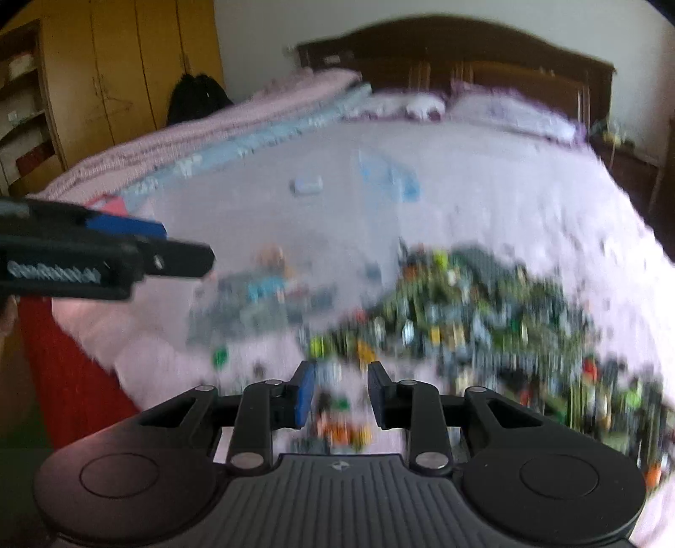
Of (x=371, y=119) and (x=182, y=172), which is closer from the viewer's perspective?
(x=182, y=172)

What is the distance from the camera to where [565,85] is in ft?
3.60

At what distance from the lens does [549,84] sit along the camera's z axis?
45.25 inches

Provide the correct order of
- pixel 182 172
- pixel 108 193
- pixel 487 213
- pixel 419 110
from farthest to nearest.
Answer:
pixel 419 110 → pixel 182 172 → pixel 108 193 → pixel 487 213

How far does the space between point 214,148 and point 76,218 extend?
3.273ft

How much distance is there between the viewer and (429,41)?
4.541 feet

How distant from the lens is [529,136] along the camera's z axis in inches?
43.74

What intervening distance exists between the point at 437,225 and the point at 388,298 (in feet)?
0.72

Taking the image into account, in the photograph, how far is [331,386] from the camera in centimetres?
27.2

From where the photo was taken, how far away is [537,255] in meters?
0.41

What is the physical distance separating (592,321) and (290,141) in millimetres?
1152

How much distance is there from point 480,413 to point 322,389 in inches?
8.13

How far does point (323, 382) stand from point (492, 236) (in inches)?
14.07

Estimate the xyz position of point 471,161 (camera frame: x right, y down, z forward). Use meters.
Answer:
(0.368, -0.374, 0.769)

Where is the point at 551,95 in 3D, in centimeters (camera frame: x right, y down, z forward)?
(116.9, -110.1, 117.5)

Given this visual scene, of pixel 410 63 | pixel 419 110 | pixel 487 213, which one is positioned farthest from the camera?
pixel 410 63

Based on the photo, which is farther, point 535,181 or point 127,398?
point 535,181

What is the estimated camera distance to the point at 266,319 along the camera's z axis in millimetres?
334

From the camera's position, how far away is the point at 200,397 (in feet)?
0.27

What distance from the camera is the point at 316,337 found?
309mm

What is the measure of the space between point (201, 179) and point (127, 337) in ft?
2.28

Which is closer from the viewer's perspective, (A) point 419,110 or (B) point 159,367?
(B) point 159,367

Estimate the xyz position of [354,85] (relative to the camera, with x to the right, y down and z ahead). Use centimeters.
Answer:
(8.8, -129.6, 163.2)
